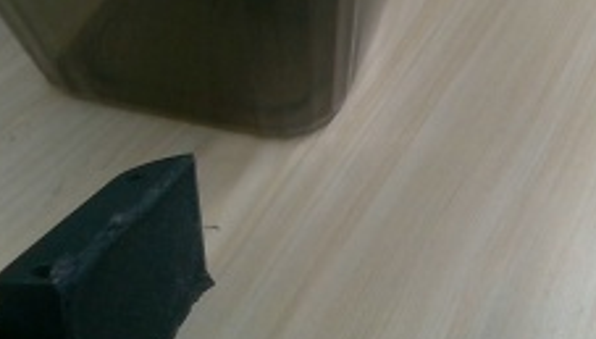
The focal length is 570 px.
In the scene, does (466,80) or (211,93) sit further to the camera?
(466,80)

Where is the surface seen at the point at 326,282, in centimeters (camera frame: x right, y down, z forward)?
(1.0, 3.7, 18.8)

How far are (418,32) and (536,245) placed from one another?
117 mm

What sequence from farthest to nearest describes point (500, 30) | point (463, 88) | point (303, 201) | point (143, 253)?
1. point (500, 30)
2. point (463, 88)
3. point (303, 201)
4. point (143, 253)

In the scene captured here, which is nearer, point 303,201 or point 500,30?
point 303,201

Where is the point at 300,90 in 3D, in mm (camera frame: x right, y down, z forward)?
(1, -27, 199)

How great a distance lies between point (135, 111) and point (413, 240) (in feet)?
0.397

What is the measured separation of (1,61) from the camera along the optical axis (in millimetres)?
259

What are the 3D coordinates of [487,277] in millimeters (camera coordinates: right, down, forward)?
(63, 36, 184)

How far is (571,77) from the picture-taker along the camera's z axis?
0.775 feet

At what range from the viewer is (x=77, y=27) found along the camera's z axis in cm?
20.1

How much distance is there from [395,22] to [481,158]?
0.287 ft

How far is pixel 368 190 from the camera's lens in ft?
0.683

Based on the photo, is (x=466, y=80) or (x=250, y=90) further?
(x=466, y=80)

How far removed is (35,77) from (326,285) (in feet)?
0.501

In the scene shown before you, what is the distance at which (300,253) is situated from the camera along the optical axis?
19.5 centimetres

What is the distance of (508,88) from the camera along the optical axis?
235 mm

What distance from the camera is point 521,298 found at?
179 millimetres

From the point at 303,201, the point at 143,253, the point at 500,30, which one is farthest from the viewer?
the point at 500,30

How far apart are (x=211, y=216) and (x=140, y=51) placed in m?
0.061

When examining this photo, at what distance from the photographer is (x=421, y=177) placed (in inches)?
8.26

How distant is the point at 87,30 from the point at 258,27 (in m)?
0.062

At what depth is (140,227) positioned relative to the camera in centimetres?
8.1
